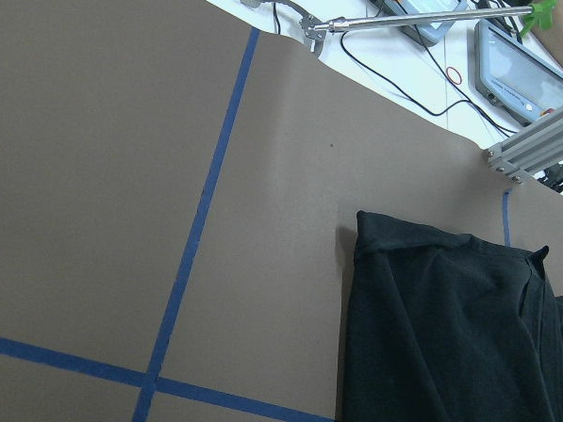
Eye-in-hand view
Query: Going by depth from the camera, is point <273, 227> the nearer one relative to point <24, 114>?
A: No B: Yes
Result: A: No
Query: Is point <104, 352> set back farther from the camera than point <448, 292>?
A: Yes B: No
Result: B: No
Query: How far is point <349, 12> from where the picture was taken?
A: 556.2 centimeters B: 152.4 centimeters C: 79.8 centimeters D: 291.1 centimeters
Result: C: 79.8 centimeters
Query: Depth reading at point <338, 152>?
A: 76.8 centimeters B: 49.7 centimeters C: 118.6 centimeters
Result: B: 49.7 centimeters
Query: Does point <429, 286> fall at a range of less than 28 centimeters from the camera?
A: Yes B: No
Result: B: No
Query: What's the straight distance from point <429, 286> over to point <273, 227>?
A: 1.8 centimeters B: 18.5 centimeters C: 8.5 centimeters D: 3.9 centimeters
Result: B: 18.5 centimeters
